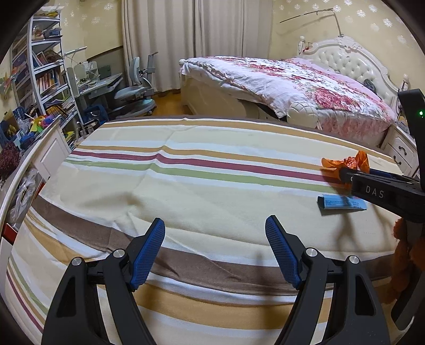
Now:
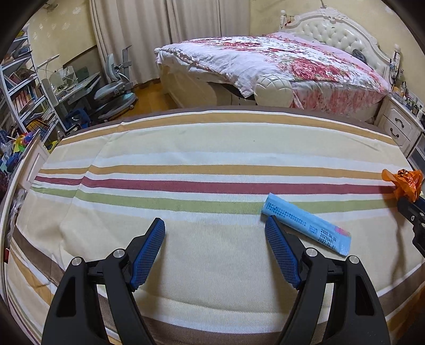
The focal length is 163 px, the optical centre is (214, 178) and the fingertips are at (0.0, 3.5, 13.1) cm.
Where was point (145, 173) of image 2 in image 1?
[229, 158]
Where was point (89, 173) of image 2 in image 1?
[163, 152]
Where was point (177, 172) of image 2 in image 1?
[258, 161]
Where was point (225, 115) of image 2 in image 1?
[277, 127]
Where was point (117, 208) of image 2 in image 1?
[207, 180]
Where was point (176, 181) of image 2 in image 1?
[258, 166]
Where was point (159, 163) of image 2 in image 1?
[240, 153]
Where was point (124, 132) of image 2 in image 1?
[192, 126]
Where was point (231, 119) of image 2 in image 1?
[281, 131]
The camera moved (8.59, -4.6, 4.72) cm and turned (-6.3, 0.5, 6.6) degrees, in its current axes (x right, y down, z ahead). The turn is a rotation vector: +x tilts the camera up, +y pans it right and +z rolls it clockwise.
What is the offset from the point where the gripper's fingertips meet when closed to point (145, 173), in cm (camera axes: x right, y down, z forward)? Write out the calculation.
Same point in image 1: (229, 158)
Lens distortion: small
Corrected for the turn = (229, 158) rotated by (6.3, -0.5, -6.6) degrees = (224, 138)
Parallax in x = 224 - 145 = 79 px
Pixels from centre = 224 - 214 = 10 px
Depth = (focal length * move right - pixels from centre * move ahead) / parallax = (163 * 8.59 - 10 * 4.72) / 79 = (1400.17 - 47.2) / 79 = 1352.97 / 79 = 17.1 cm
Right of the camera ≈ -7.7 cm
Down from the camera ≈ -0.6 cm
Offset = (right, down, depth) - fingertips = (-7.7, -0.6, 17.1) - (0.0, 3.5, 13.1) = (-7.7, -4.1, 4.0) cm
Is that point where the fingertips would close? no
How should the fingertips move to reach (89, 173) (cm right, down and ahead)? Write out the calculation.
Same point in image 1: (163, 152)
Lens distortion: too large to triangulate
Estimated depth ≈ 17.1 cm
Right of the camera ≈ -16.6 cm
Down from the camera ≈ -0.6 cm
Offset = (right, down, depth) - fingertips = (-16.6, -0.6, 17.1) - (0.0, 3.5, 13.1) = (-16.6, -4.1, 4.0) cm
Is that point where the fingertips would close? no
